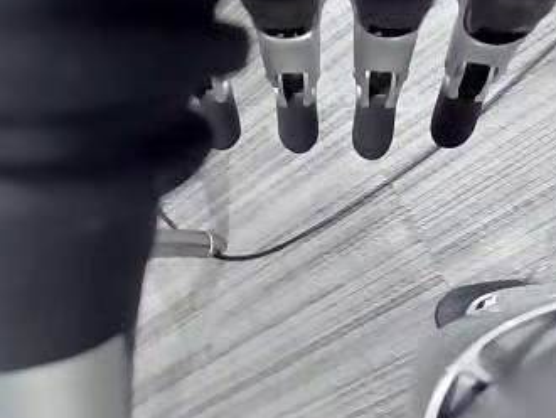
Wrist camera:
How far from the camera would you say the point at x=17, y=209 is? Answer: 5.5 cm
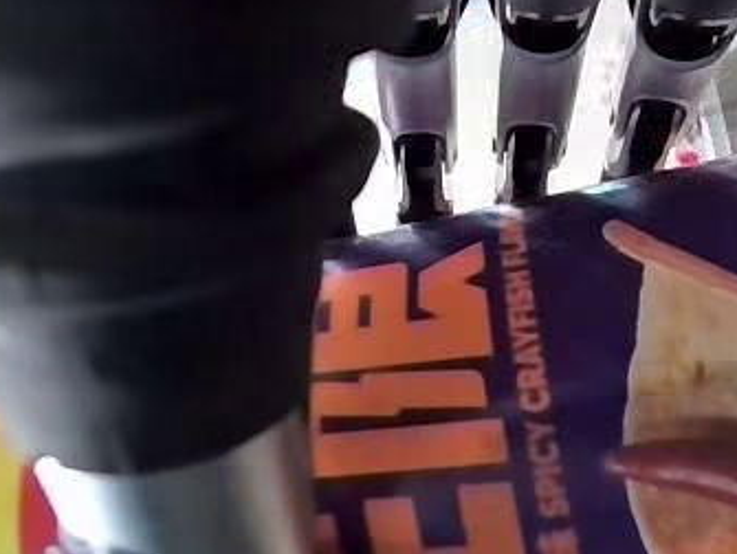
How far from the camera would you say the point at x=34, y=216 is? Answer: 5.1 cm
